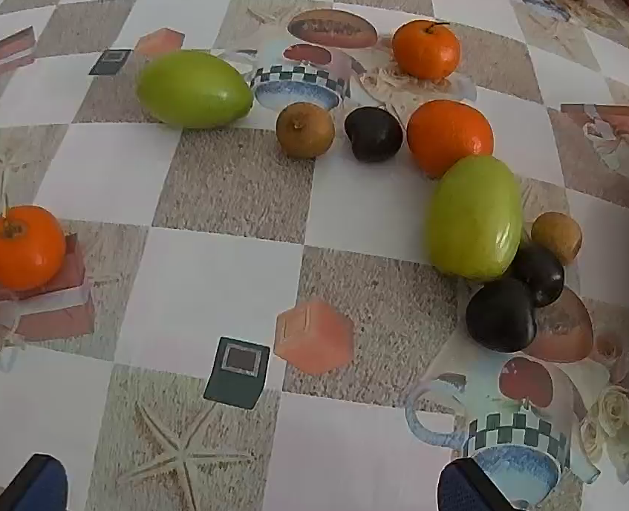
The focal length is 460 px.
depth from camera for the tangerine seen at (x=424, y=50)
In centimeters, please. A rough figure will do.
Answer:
Around 22 cm
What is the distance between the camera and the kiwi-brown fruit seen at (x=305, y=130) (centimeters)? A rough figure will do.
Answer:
Around 19 cm
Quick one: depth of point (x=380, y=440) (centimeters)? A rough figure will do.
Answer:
Around 15 cm
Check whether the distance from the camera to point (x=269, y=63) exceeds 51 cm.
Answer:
No
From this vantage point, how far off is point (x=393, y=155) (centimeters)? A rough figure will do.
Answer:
Around 21 cm
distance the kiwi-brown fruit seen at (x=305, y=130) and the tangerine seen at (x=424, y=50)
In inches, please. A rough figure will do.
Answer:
Around 3 in
